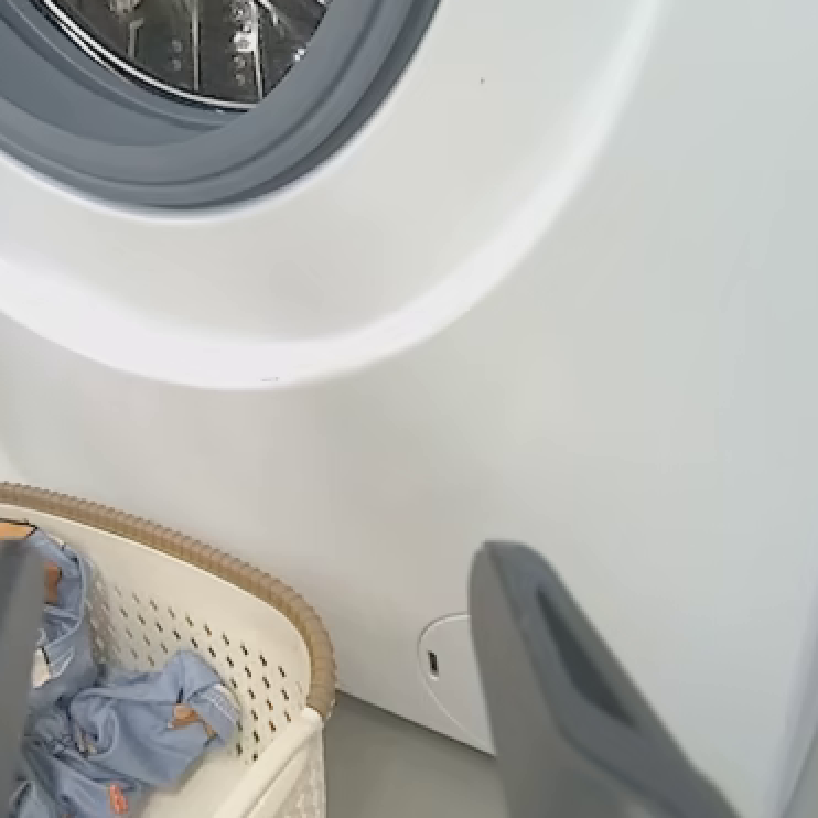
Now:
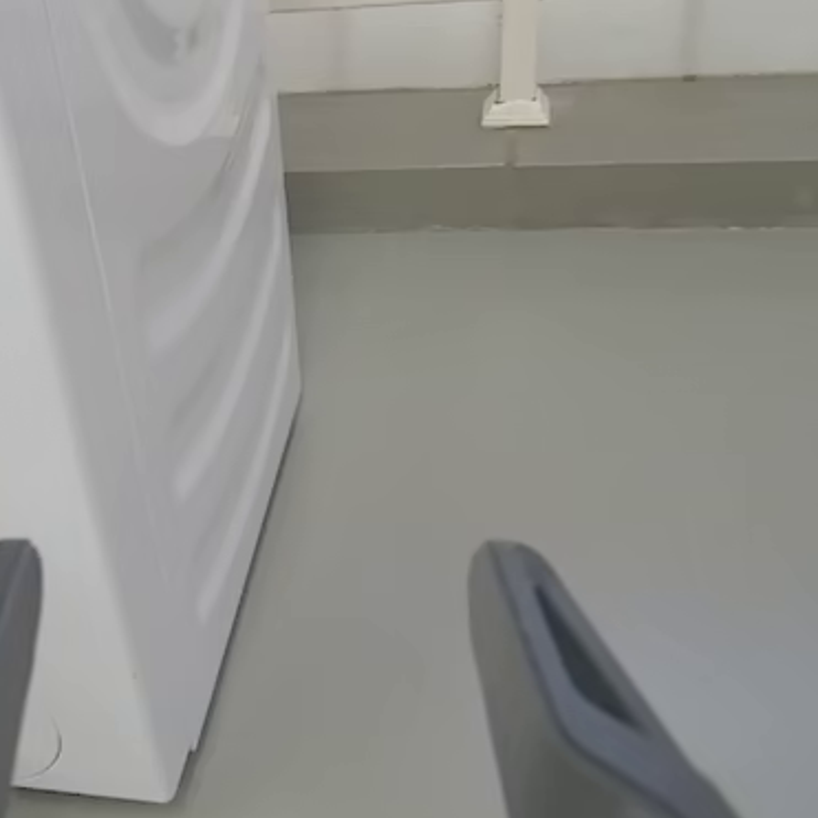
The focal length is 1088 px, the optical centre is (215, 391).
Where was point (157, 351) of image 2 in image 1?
out of view
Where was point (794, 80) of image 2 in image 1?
out of view
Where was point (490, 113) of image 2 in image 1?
out of view
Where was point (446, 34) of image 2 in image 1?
out of view
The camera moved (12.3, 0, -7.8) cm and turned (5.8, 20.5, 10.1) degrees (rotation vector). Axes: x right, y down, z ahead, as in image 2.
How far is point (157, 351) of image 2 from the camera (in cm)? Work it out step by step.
Match in image 1: out of view, so can't triangulate
Depth ≈ 50.4 cm
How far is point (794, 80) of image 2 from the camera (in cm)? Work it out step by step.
Match in image 1: out of view, so can't triangulate
Depth ≈ 112.5 cm
